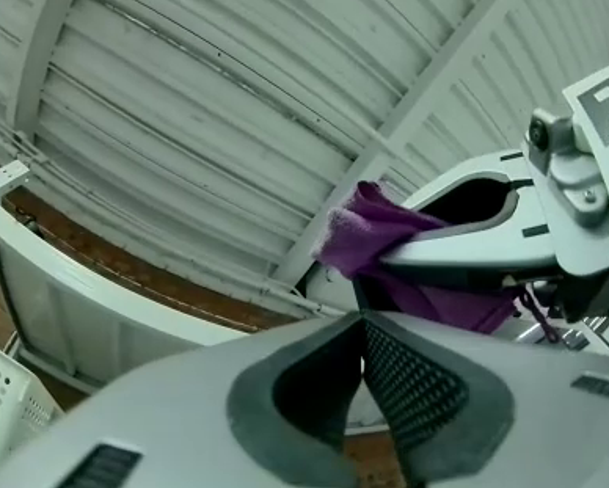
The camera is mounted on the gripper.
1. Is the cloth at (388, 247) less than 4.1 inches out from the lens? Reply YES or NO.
NO.
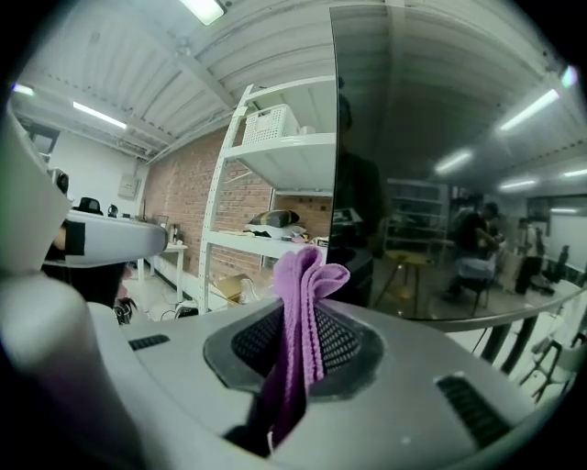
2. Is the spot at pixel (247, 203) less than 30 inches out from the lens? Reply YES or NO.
NO.
